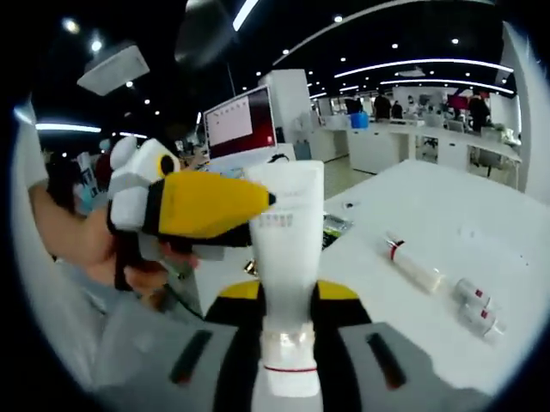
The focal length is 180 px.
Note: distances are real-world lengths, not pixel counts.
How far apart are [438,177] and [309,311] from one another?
860mm

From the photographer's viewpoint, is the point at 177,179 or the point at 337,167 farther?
the point at 337,167

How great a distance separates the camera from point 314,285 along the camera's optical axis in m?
0.10

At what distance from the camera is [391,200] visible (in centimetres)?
53.1

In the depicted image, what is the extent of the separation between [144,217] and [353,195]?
0.63 metres

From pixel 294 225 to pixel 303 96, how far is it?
5219mm

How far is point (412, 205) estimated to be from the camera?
47.0 cm

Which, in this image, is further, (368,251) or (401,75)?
(401,75)

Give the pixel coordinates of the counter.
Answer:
(447, 232)

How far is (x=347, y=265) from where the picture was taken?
0.34 meters

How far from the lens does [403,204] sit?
0.49 m

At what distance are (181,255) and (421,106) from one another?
19.482 ft

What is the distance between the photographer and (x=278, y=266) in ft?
0.30

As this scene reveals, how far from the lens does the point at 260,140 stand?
60.2 cm

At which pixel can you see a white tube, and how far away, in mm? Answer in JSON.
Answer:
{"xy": [285, 257], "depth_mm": 92}

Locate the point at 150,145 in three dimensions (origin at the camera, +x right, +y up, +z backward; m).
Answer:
(-0.126, 0.052, -0.126)

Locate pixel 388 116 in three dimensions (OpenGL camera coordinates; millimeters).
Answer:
(2757, 2302, -3923)

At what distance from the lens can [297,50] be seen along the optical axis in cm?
326.8
